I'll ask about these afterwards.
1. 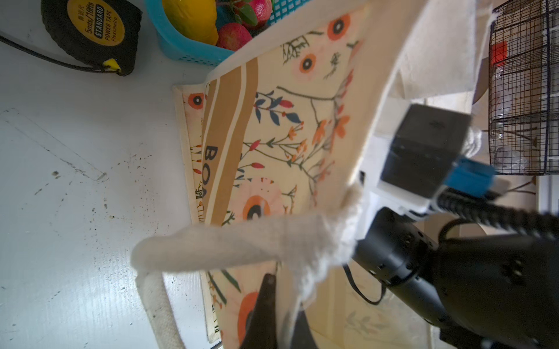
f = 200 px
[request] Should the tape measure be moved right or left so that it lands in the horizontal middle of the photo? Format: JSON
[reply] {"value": "right"}
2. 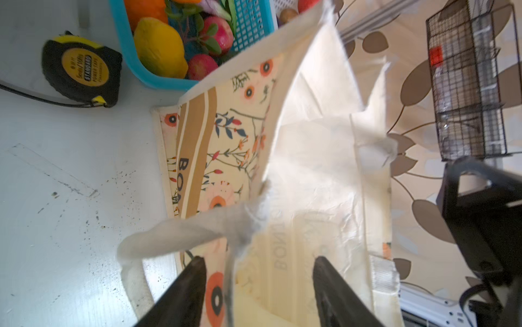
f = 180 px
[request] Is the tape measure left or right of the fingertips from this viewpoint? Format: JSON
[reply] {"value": "left"}
